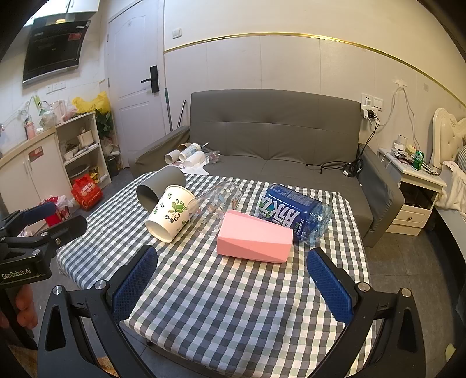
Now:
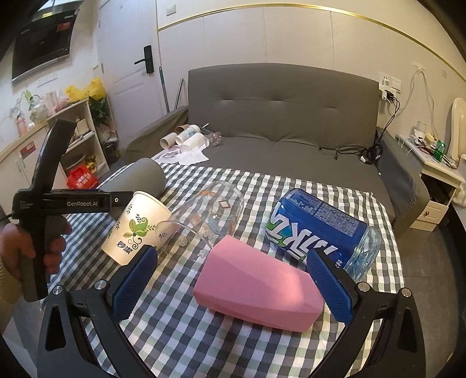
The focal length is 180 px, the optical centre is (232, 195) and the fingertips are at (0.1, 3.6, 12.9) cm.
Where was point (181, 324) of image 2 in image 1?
[206, 267]
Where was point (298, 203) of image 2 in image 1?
[277, 190]
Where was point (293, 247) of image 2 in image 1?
[275, 216]
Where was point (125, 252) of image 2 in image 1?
[169, 222]
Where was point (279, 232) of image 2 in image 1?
[266, 208]
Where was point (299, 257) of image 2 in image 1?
[279, 222]
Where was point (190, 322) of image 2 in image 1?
[212, 265]
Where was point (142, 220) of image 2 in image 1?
[180, 202]
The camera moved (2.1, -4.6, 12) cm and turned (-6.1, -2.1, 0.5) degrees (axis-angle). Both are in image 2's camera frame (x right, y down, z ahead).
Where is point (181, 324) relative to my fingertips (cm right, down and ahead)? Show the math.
Match in image 1: (206, 267)
Lens distortion: too large to triangulate
Estimated depth: about 13.6 cm
Right of the camera: about -4.9 cm
Down from the camera: about 12.5 cm
From the fingertips = (right, down, depth) - fingertips = (-4.9, 12.5, 13.6) - (0.1, 3.6, 12.9) = (-5.0, 8.9, 0.7) cm
Would the fingertips close on that exact spot? no
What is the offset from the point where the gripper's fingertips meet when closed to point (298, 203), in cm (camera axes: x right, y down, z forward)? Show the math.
Match in image 1: (277, 190)
Lens distortion: small
Without the rotation = (277, 190) rotated by (6.1, 2.1, -0.5) degrees = (284, 170)
Shift in y = 170 - 203 = -33 px
Pixels from centre = 170 - 195 = -25 px
Depth = (focal length * move down - pixels from centre * move ahead) / shift = (180 * (-4.6) - (-25) * 12) / (-33) = (-828 - (-300)) / (-33) = -528 / (-33) = 16.0 cm
Right of the camera: about 6.1 cm
Down from the camera: about 0.7 cm
From the fingertips = (right, down, depth) - fingertips = (6.1, 0.7, 16.0) - (0.1, 3.6, 12.9) = (6.0, -2.9, 3.1) cm
Would the fingertips close on that exact spot? no
